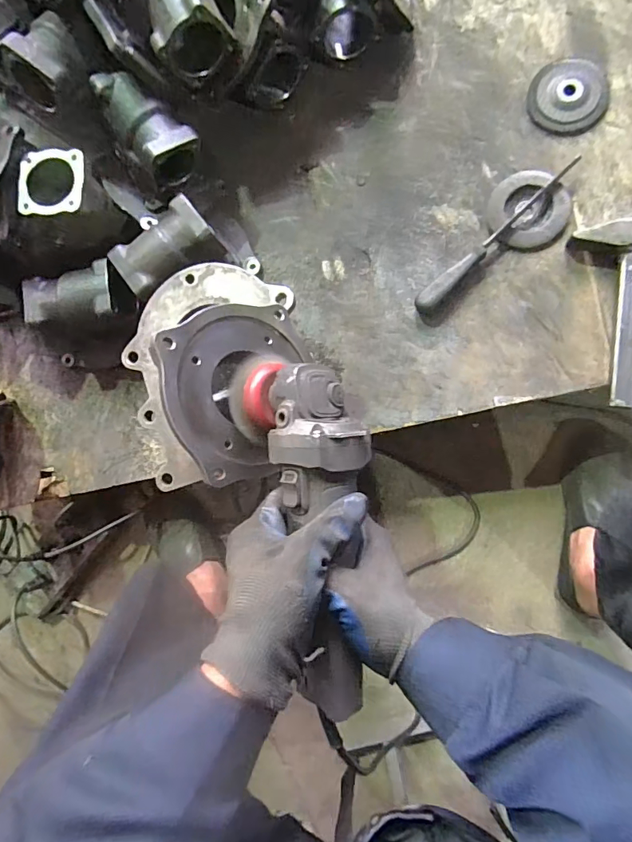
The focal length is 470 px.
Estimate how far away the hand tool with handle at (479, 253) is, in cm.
59.3
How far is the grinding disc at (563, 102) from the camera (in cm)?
59.5
